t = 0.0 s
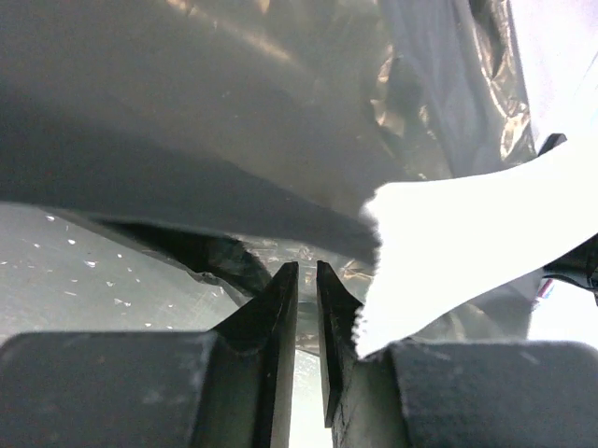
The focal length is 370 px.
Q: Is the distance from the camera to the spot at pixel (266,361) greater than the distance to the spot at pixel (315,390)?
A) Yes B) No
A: B
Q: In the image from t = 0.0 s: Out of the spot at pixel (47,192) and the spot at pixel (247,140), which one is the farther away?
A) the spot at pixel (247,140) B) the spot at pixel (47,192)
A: A
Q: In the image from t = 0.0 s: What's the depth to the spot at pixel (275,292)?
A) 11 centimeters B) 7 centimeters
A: A
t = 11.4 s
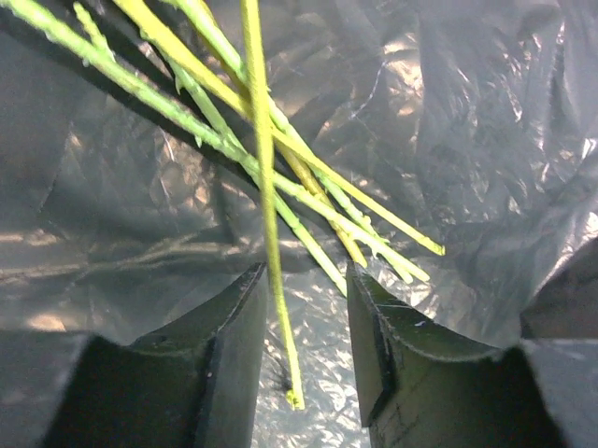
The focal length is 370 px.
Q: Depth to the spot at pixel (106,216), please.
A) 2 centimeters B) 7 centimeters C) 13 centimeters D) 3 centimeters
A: C
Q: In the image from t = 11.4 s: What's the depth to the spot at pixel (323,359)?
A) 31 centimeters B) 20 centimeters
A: B
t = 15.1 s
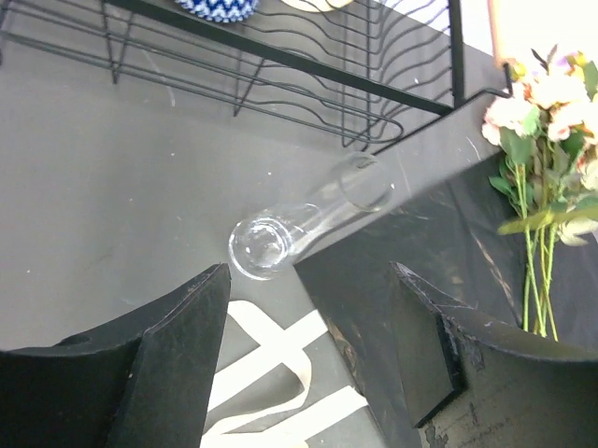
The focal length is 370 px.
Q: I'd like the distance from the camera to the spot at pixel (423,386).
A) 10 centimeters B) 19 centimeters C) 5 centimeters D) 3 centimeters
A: A
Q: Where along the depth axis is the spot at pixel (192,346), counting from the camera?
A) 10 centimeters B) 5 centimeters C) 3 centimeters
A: A
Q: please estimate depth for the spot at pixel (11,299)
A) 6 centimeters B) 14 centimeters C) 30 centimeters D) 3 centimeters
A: C
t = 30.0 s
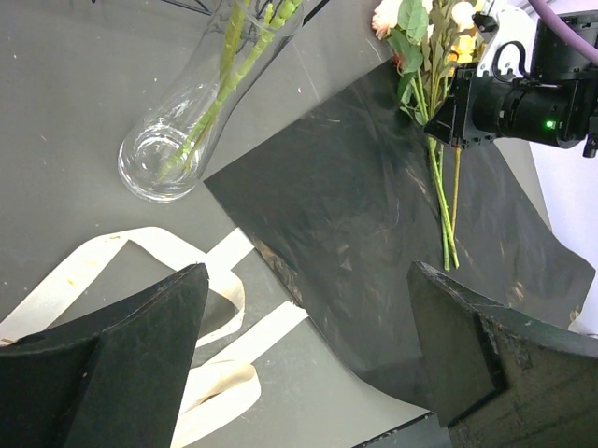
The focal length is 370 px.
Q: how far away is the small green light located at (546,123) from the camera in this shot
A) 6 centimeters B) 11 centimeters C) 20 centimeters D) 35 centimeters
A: D
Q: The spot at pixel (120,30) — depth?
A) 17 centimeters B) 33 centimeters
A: B
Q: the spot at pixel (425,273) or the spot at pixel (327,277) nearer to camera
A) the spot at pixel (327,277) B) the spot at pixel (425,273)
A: B
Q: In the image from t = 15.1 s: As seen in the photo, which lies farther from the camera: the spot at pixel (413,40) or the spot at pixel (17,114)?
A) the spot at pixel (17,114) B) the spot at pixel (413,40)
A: B
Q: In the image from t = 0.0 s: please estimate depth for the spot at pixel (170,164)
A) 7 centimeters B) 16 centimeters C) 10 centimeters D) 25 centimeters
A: B
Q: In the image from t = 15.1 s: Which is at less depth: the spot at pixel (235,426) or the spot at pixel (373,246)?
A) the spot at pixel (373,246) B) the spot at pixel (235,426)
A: B
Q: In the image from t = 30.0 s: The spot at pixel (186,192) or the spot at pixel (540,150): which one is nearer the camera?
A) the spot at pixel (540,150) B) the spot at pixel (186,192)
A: B
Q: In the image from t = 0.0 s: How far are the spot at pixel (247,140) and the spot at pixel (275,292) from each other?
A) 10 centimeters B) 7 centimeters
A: A
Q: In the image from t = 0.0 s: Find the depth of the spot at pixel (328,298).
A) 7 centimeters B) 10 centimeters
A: B
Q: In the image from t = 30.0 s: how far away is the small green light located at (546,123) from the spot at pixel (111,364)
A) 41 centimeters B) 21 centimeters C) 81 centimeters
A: A
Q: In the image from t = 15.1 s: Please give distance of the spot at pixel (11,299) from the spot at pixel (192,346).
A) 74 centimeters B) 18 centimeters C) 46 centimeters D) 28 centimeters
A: D
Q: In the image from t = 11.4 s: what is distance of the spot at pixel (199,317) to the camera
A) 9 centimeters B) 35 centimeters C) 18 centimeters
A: A
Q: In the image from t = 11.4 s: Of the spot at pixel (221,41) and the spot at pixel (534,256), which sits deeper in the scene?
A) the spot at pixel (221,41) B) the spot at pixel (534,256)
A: B
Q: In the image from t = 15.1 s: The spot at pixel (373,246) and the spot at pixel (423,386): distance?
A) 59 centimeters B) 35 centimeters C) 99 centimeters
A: B
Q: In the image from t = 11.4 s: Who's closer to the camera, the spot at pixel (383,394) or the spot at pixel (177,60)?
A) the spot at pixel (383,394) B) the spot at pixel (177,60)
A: A
